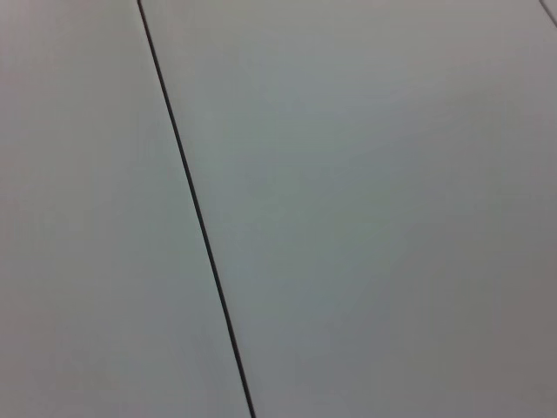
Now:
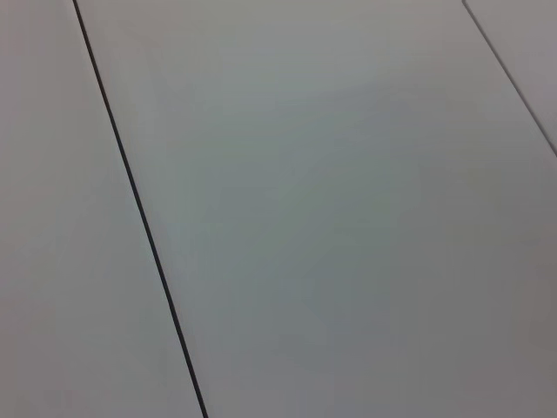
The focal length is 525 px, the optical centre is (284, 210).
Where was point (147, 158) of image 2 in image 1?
[206, 159]
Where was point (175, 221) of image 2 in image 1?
[232, 225]
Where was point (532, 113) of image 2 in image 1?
out of view
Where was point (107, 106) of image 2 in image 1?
[168, 105]
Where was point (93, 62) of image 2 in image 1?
[156, 60]
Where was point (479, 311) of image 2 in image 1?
out of view
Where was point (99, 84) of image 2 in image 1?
[161, 83]
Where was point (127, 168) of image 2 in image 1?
[186, 168]
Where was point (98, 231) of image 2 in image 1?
[155, 231]
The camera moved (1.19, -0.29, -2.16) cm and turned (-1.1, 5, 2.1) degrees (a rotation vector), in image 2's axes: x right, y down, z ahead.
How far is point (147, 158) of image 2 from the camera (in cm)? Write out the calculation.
In image 1: (206, 159)
Lens distortion: small
With the camera's turn undone = (206, 159) rotated by (1.1, -5, -2.1) degrees = (156, 152)
Shift in x = 156 − 147 = 9 px, too small to triangulate
Estimated depth ≈ 41.1 cm
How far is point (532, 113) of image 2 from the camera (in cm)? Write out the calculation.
In image 1: out of view, so can't triangulate
Estimated depth ≈ 47.4 cm
